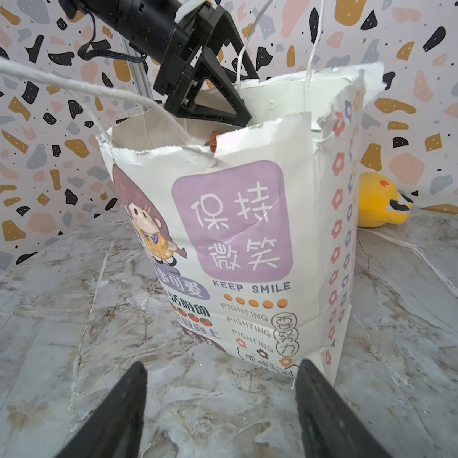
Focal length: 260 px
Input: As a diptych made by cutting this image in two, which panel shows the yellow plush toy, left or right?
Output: Right.
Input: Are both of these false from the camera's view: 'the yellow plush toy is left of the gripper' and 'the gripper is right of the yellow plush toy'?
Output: Yes.
